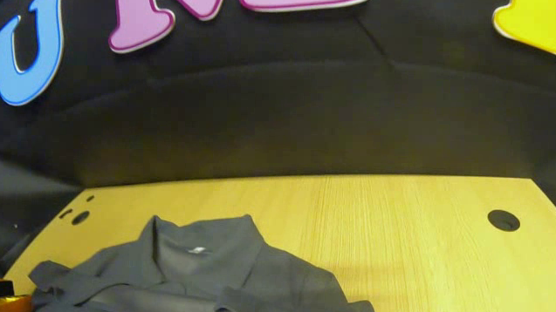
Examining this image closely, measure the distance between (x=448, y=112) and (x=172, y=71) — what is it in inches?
15.78

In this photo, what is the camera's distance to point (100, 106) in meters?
0.42

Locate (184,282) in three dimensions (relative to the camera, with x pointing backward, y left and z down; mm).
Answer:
(-304, 123, 171)

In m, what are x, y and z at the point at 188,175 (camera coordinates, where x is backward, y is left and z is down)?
(-0.536, 0.178, 0.037)

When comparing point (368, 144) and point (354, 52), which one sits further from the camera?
point (368, 144)

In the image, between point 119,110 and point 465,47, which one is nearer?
point 465,47

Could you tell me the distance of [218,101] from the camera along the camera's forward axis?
16.02 inches

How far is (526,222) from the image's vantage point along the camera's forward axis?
0.901ft

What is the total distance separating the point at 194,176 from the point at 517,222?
56.5 centimetres

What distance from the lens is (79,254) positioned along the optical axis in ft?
1.30

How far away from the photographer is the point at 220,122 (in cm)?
43.4

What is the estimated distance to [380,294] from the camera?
0.775ft

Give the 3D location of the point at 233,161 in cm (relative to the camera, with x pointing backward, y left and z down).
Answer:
(-49.1, 7.8, 0.9)

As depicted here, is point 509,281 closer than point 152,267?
Yes

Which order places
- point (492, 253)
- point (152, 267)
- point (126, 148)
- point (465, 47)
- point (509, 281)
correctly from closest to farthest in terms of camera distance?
point (509, 281)
point (492, 253)
point (465, 47)
point (152, 267)
point (126, 148)

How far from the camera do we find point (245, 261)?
1.048ft

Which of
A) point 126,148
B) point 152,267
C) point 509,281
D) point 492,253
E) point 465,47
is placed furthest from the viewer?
point 126,148

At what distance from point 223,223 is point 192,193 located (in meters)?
0.14

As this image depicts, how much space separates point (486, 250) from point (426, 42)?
308 millimetres

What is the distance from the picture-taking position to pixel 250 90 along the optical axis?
389mm

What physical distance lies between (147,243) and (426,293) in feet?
1.30

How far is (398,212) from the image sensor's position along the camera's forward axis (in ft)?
1.18

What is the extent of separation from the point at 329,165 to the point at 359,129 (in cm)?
9.3
